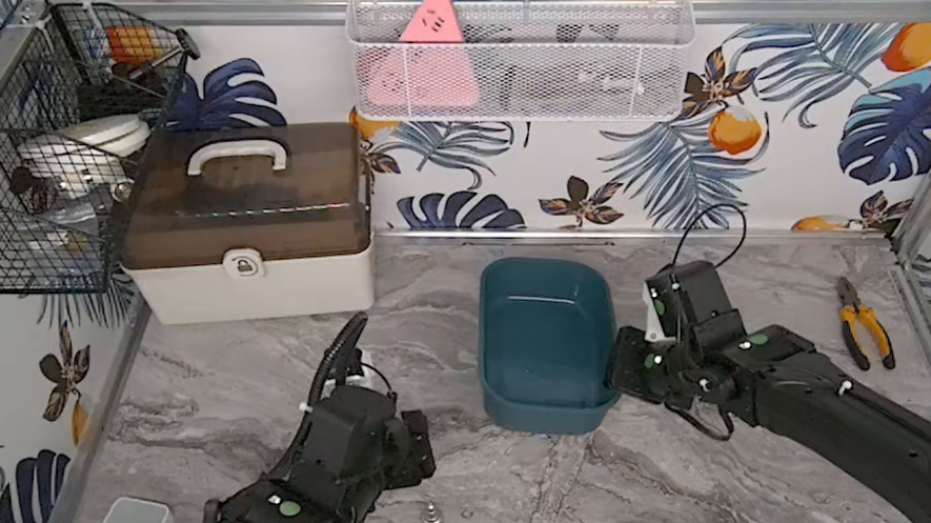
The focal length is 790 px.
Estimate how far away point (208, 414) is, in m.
1.035
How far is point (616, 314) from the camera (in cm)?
95.4
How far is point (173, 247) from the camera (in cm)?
101.7
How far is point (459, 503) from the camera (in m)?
0.957
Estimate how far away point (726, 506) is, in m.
0.956
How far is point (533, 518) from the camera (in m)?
0.945
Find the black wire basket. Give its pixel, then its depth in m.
(33, 159), 0.816 m
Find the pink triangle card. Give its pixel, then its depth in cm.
(439, 81), 90.0 cm
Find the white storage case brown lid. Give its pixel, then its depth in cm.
(251, 222), 103.2 cm
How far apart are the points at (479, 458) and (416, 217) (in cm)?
44.9
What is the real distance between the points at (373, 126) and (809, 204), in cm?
68.8
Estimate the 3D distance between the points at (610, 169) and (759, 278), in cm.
28.1
